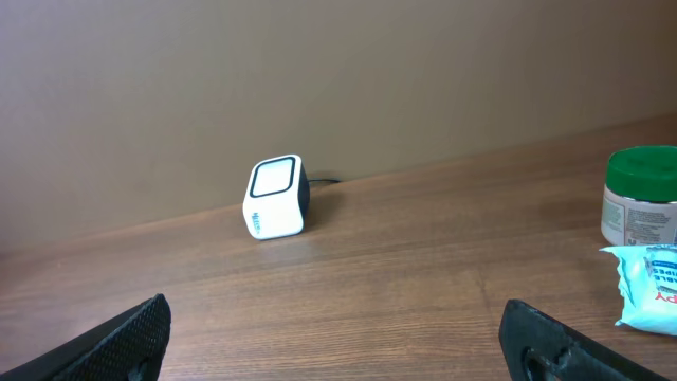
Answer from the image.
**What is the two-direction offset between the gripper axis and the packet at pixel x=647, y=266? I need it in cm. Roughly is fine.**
right by 24 cm; down by 9 cm

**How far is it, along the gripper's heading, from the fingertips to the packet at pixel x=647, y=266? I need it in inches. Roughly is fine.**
about 6 in

